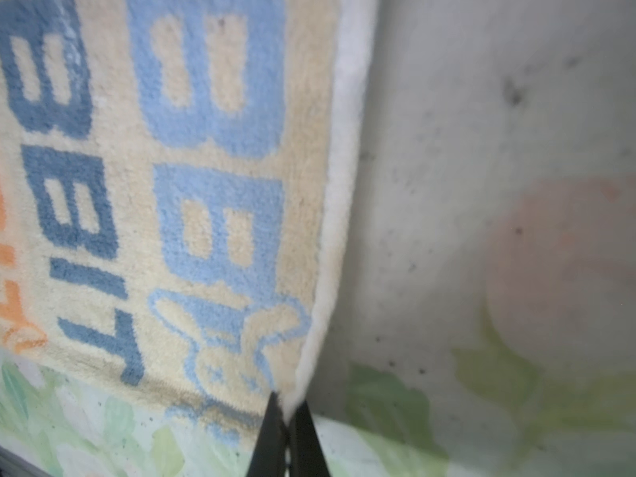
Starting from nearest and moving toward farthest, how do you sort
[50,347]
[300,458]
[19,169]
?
[300,458] < [19,169] < [50,347]

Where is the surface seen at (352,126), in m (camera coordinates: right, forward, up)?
(0.007, 0.063, 0.024)

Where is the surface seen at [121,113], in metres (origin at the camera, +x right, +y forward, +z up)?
(-0.055, 0.070, 0.032)

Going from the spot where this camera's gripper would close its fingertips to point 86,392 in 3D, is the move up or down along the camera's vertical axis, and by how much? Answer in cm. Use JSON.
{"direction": "down", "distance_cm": 3.0}

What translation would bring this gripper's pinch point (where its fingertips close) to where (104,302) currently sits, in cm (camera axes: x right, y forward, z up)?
(-7.2, 0.3, 3.2)

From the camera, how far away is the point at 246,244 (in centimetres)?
7.5

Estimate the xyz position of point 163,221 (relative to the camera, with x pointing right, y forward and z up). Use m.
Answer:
(-0.048, 0.077, 0.005)

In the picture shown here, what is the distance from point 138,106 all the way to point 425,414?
117 millimetres

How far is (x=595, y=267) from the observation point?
0.063 meters

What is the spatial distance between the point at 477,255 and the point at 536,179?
0.058 ft

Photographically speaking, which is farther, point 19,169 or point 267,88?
point 19,169

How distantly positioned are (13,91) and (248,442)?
140 millimetres

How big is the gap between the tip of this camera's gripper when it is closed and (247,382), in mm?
15

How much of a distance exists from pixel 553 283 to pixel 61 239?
15.1 centimetres

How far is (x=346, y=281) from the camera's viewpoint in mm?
77

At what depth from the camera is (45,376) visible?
0.149 metres

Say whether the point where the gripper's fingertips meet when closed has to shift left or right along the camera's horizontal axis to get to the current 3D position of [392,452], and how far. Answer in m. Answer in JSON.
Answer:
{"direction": "right", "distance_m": 0.037}

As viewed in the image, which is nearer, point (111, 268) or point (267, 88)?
point (267, 88)

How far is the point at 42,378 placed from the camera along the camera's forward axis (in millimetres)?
151

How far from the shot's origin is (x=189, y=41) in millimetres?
61

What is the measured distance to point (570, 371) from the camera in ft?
0.228

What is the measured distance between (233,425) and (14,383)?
20.6 cm

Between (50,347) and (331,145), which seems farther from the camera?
(50,347)

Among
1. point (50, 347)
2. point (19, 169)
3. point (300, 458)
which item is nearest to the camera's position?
point (300, 458)

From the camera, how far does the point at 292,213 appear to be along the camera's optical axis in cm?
7.0

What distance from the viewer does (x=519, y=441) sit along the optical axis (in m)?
0.078

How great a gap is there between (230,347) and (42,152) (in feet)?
0.290
